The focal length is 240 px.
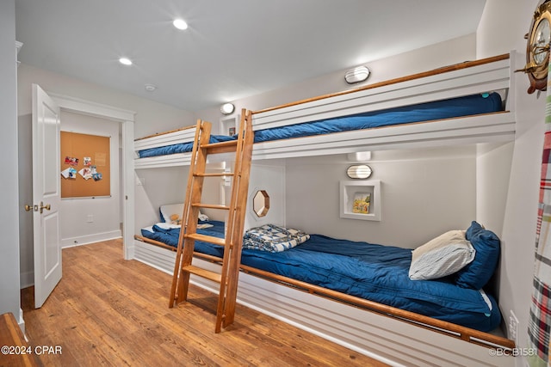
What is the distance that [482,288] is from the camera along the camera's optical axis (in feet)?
5.00

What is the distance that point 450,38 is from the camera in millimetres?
2223

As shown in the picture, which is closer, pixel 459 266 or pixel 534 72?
pixel 534 72

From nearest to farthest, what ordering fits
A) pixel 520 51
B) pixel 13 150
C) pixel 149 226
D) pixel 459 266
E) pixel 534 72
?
pixel 534 72
pixel 520 51
pixel 459 266
pixel 13 150
pixel 149 226

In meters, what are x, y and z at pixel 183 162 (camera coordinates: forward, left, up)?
(2.78, 1.08, 0.24)

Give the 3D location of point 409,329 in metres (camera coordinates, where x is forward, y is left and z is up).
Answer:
(1.40, -0.79, -0.87)

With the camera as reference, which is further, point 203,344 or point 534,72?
point 203,344

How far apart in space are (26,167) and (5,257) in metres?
1.44

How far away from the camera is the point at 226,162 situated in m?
2.47

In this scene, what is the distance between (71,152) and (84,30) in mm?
3079

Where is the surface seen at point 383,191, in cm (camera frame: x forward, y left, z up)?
(263, -120, -9)

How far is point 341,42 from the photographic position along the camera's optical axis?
89.2 inches

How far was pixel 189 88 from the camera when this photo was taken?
3.31 meters

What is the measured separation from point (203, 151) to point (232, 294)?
135 cm

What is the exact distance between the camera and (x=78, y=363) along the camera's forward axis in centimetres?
150

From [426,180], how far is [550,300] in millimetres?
2205

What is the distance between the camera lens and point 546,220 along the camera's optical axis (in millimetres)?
474

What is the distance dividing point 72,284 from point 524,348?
3736mm

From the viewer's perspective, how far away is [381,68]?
2.60 meters

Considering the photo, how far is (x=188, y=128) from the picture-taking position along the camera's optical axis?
2695 mm

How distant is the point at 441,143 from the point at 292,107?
41.1 inches

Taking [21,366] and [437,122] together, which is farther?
[437,122]

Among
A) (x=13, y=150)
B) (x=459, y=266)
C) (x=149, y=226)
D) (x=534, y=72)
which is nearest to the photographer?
(x=534, y=72)
